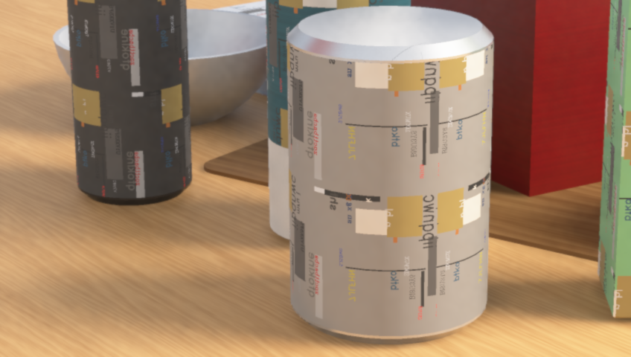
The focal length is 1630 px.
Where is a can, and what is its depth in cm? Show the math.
Position in the image: (389, 172)
Opposite edges: (390, 6), (390, 343)
Span in pixels = 343 - 6 = 337 px
True span: about 12.6 cm
Distance = focal length * true span / span in pixels = 1630 * 12.6 / 337 = 60.9 cm
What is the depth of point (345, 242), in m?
0.57
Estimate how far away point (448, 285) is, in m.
0.58
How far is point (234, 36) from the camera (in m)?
0.91
